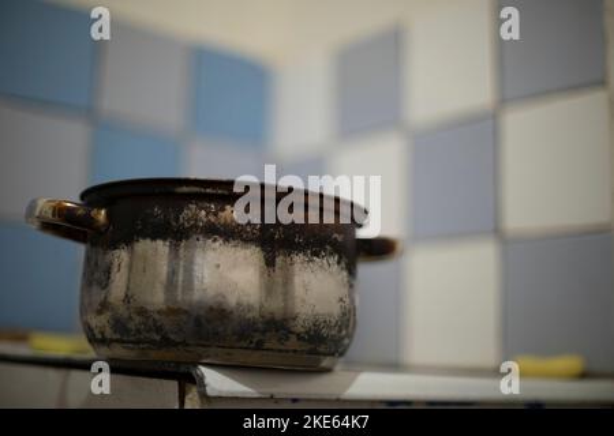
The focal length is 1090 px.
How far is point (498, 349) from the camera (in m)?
1.254
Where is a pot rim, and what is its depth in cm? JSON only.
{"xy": [197, 188], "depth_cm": 85.1}
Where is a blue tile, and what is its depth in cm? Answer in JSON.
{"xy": [455, 180], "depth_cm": 134.4}
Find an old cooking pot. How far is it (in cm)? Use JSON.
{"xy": [209, 274], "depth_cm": 83.7}
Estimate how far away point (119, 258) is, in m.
0.861
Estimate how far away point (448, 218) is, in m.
1.351
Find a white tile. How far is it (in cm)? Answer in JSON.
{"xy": [452, 305], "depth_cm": 132.3}
